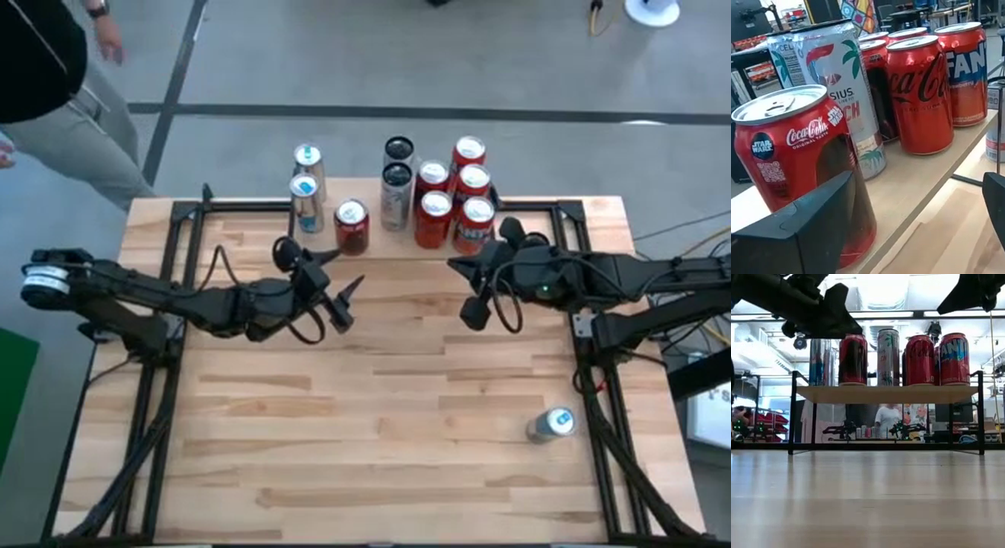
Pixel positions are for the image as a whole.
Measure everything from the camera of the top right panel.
(1) Say whether the red Coca-Cola can at pixel (x=799, y=164) is less than 30 millimeters from the pincer tips. Answer yes or no.
Solution: no
